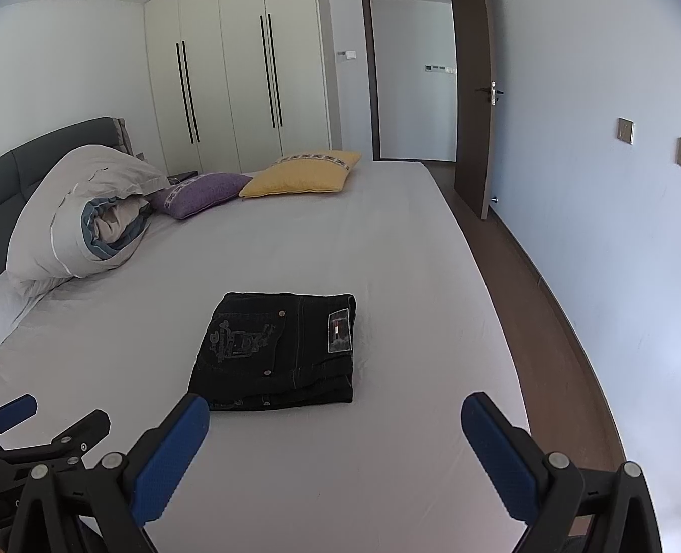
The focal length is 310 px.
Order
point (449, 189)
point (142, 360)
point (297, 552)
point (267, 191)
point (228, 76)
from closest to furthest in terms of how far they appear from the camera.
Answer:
point (297, 552) → point (142, 360) → point (267, 191) → point (228, 76) → point (449, 189)

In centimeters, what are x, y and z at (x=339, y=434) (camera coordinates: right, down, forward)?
(-0.1, 21.2, 38.1)

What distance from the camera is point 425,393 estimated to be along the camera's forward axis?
1.402 feet

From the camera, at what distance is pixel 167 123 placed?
211.9 centimetres

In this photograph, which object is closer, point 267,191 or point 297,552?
point 297,552

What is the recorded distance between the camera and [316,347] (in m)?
0.481

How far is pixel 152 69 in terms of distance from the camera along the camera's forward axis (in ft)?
5.999

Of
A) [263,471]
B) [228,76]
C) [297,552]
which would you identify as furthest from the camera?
[228,76]

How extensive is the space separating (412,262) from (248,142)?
204.1 cm

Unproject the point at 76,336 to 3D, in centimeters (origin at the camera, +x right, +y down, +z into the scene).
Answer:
(-65.5, 13.0, 54.9)

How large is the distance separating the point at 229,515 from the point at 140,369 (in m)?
0.334

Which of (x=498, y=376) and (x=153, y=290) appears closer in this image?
(x=498, y=376)

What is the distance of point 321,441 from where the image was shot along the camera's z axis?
1.220 ft

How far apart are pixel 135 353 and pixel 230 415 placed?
272mm

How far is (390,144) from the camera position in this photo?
10.994 ft

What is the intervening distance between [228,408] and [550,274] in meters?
1.684

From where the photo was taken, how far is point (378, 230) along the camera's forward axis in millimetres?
878

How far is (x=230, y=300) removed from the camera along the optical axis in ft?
1.936

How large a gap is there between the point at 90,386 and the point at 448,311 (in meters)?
0.732

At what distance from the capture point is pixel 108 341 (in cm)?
53.6

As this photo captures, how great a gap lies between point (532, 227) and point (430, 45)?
99.44 inches

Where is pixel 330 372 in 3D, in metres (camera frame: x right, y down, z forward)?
(-0.014, 0.140, 0.435)

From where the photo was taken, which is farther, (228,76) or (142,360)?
(228,76)
